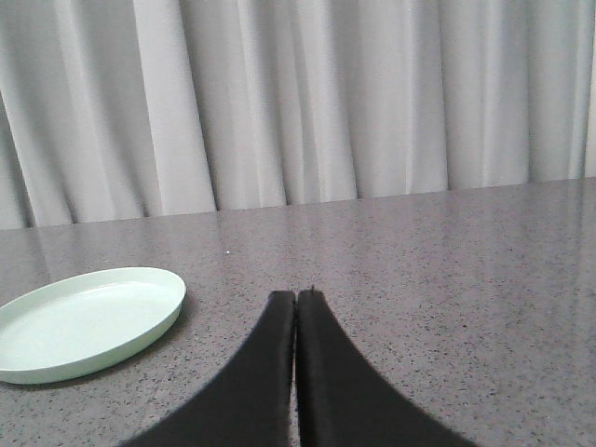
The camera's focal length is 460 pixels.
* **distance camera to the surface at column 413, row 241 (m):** 0.546
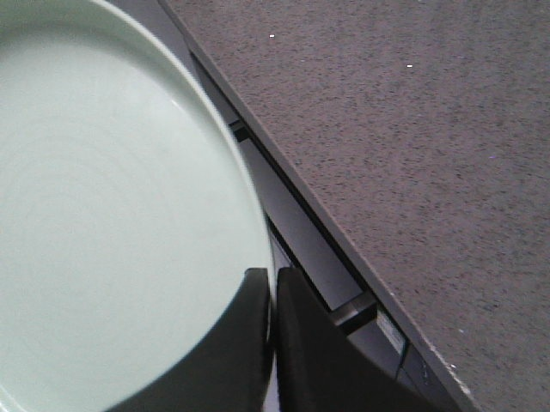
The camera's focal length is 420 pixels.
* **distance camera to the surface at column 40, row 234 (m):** 0.161
